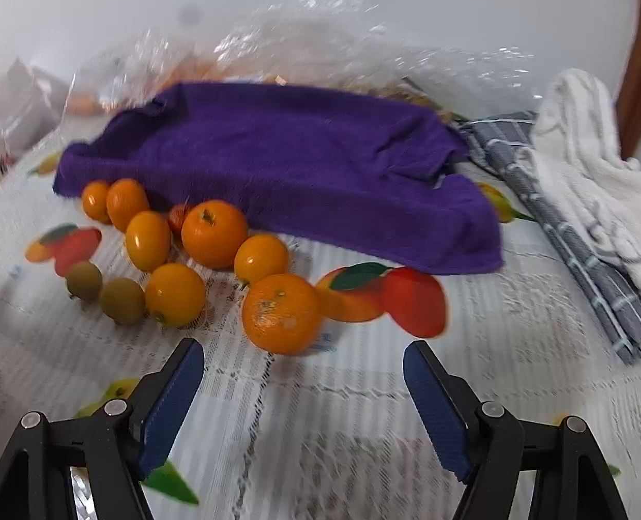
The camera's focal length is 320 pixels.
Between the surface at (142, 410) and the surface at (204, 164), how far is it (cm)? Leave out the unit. 23.9
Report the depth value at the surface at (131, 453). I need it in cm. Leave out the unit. 5.5
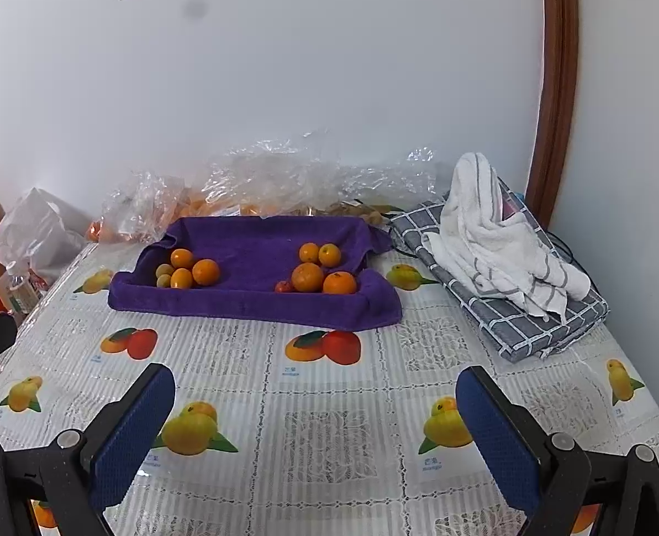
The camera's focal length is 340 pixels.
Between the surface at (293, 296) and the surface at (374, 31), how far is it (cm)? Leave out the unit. 46.8
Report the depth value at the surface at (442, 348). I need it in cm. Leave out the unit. 36.3
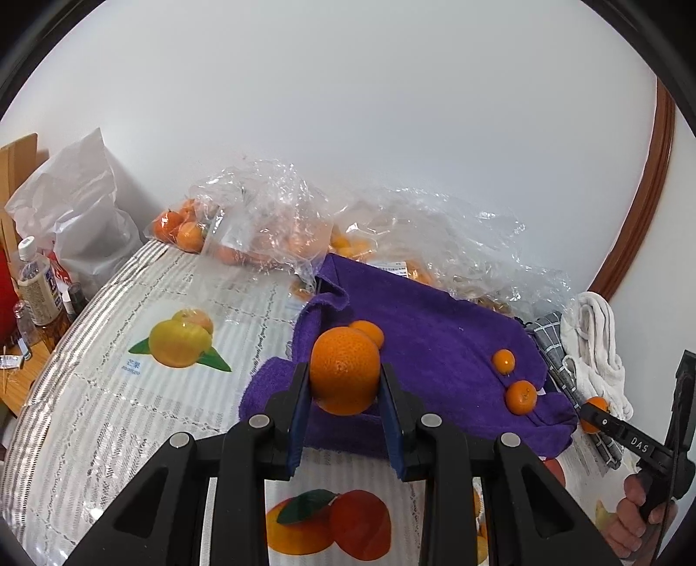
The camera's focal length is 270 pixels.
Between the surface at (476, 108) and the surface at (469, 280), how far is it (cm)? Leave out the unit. 27.0
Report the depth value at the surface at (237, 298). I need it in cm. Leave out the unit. 25.1
